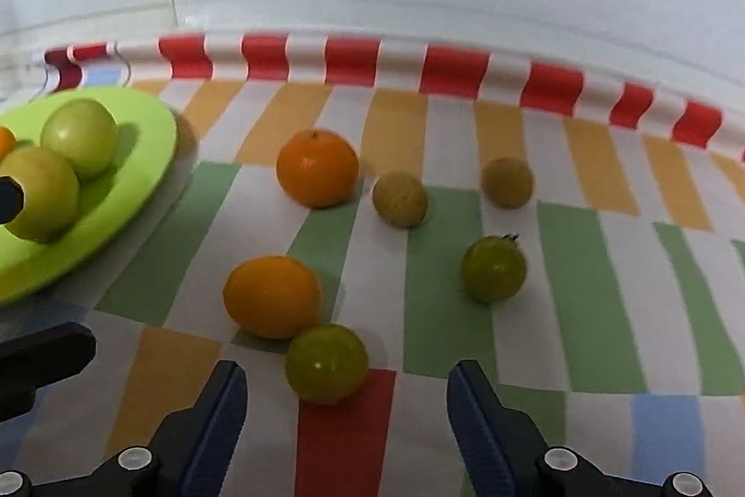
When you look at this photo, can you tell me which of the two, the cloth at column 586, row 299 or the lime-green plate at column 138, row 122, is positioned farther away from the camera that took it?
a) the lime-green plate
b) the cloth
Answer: a
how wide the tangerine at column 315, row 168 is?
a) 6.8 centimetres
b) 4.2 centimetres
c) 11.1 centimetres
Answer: b
